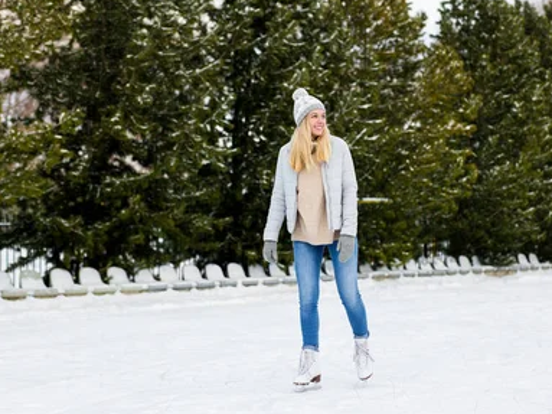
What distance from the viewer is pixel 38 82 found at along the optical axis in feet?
51.8

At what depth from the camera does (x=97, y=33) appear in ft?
51.9

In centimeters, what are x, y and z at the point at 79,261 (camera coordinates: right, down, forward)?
(-335, 94, 1541)

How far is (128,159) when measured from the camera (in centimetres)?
1755

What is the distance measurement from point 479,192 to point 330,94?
6781mm

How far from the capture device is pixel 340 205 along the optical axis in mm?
6106

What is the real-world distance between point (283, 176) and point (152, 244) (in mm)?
10428

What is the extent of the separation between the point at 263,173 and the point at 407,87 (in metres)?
5.86

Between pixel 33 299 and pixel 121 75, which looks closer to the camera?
pixel 33 299

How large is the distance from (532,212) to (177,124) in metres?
12.3

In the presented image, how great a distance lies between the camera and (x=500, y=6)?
25562 mm

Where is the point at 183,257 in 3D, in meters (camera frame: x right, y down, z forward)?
(-1.72, 0.94, 16.69)

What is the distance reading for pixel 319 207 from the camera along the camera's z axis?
608cm

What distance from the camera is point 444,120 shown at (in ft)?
72.0

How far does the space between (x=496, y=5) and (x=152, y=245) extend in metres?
14.3

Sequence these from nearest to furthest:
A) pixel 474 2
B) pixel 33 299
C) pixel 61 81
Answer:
pixel 33 299 < pixel 61 81 < pixel 474 2

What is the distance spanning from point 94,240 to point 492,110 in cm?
1406

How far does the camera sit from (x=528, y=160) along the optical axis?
24.3m

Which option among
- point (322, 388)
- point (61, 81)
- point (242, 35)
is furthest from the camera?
point (242, 35)

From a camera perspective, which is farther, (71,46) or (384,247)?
(384,247)

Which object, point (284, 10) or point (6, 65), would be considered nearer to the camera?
point (6, 65)

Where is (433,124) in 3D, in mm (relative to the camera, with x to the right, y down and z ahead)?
(3827, -2003, 21514)

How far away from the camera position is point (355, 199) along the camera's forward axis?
6109mm
